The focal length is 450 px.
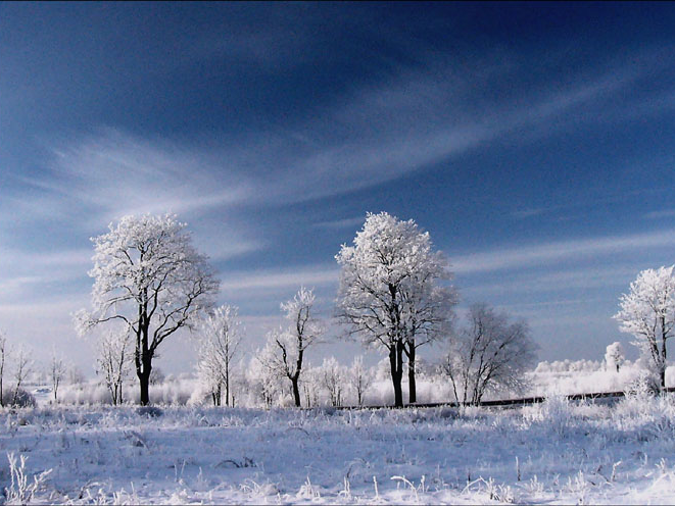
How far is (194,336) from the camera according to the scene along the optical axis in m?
27.9

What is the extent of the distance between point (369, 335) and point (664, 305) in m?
30.3

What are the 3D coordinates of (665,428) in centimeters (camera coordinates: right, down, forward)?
(705, 379, 960)

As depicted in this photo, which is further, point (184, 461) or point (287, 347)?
point (287, 347)

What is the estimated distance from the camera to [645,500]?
518 cm

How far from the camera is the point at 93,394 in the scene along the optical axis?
5837 cm

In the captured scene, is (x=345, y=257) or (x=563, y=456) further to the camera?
(x=345, y=257)

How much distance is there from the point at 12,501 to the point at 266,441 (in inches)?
206

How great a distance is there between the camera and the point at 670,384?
166 feet

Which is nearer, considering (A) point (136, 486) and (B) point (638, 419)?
(A) point (136, 486)

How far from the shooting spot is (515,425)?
472 inches

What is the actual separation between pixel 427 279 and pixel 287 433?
55.5 ft

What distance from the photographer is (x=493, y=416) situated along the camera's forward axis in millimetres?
15203

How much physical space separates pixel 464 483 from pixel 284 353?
35861 mm

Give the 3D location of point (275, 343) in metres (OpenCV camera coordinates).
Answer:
(-6.28, 9.16, 45.39)

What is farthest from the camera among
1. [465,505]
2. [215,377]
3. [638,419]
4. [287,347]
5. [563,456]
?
[215,377]

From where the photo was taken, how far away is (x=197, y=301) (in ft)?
87.4

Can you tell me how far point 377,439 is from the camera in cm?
1075

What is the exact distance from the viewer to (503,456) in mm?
8604

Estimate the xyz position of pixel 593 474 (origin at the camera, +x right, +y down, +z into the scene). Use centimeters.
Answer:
(371, 322, 646)

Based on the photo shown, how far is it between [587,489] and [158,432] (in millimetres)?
9441

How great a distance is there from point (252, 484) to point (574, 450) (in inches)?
245

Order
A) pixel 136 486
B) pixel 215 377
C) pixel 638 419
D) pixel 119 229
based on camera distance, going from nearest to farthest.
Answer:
pixel 136 486 → pixel 638 419 → pixel 119 229 → pixel 215 377
